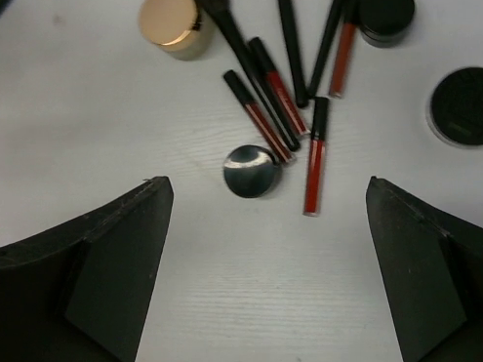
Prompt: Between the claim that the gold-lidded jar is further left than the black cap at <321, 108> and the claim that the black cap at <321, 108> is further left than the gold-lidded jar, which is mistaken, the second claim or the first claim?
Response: the second claim

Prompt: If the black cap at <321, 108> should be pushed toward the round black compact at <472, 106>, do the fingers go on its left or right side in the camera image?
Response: left

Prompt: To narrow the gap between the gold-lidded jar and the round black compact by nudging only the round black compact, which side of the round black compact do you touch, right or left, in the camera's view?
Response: right

